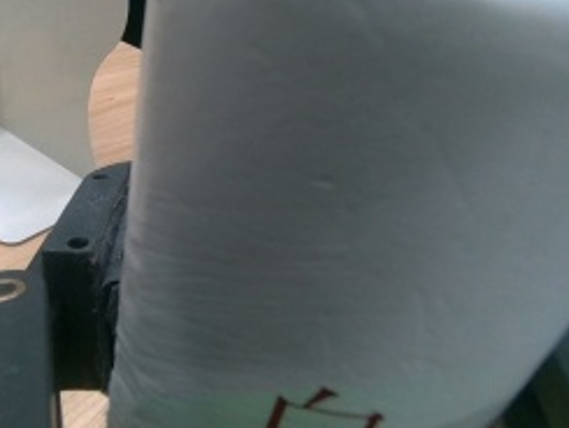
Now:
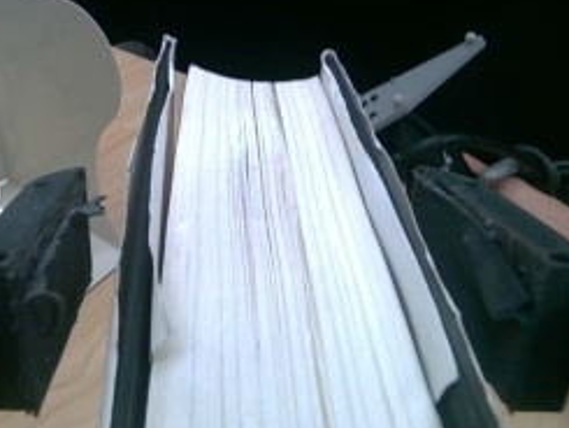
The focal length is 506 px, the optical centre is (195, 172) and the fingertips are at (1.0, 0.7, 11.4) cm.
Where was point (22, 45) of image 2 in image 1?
out of view
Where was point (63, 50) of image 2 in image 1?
out of view
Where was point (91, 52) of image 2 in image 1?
out of view
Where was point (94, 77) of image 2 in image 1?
[101, 6]
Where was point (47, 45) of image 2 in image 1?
out of view
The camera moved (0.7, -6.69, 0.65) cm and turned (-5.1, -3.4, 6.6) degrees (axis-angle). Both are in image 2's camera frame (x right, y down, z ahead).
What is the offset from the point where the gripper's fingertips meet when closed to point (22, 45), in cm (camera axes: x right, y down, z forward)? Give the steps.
In image 1: out of view, so can't triangulate
Estimated depth: about 31.5 cm
Right of the camera: about -10.9 cm
Down from the camera: about -8.0 cm
Offset = (right, down, depth) - fingertips = (-10.9, -8.0, 31.5) - (1.0, 0.7, 11.4) = (-11.9, -8.7, 20.1) cm
Between the fingers? no
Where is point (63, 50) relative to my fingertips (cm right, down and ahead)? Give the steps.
In image 1: out of view, so can't triangulate
Estimated depth: about 29.3 cm
Right of the camera = (x - centre x) * depth / focal length = (63 - 195) * 29.3 / 506 = -7.6 cm
Down from the camera = (y - centre y) * depth / focal length = (50 - 172) * 29.3 / 506 = -7.1 cm
Offset = (right, down, depth) - fingertips = (-7.6, -7.1, 29.3) - (1.0, 0.7, 11.4) = (-8.6, -7.8, 17.9) cm
Between the fingers? no
